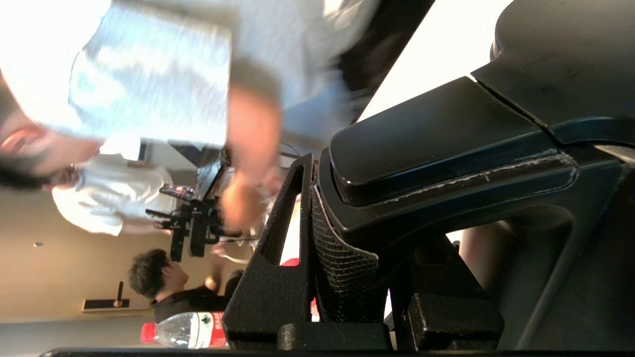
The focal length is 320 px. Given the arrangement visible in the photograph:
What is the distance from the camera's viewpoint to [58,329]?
1.813m

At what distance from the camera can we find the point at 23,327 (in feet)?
5.764

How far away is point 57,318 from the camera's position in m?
1.843

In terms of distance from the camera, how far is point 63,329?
5.987 ft

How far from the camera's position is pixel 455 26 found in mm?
370

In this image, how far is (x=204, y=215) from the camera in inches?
44.86
